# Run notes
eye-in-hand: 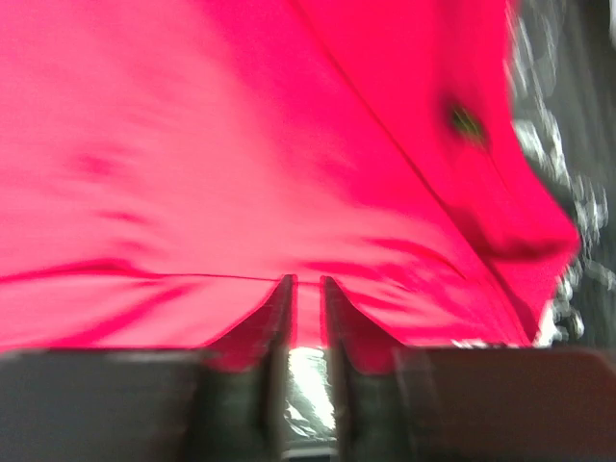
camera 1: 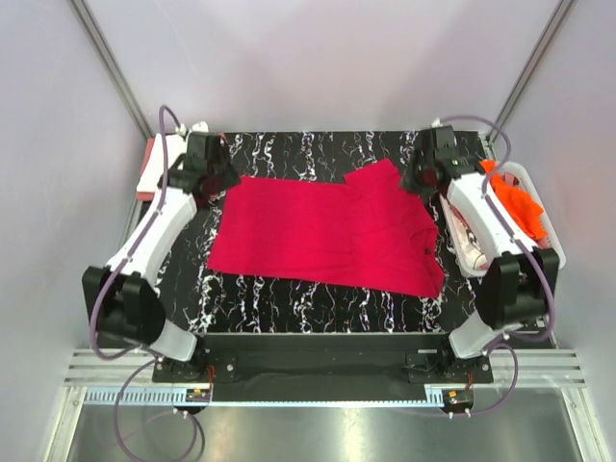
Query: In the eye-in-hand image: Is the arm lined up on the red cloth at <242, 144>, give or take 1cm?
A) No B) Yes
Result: A
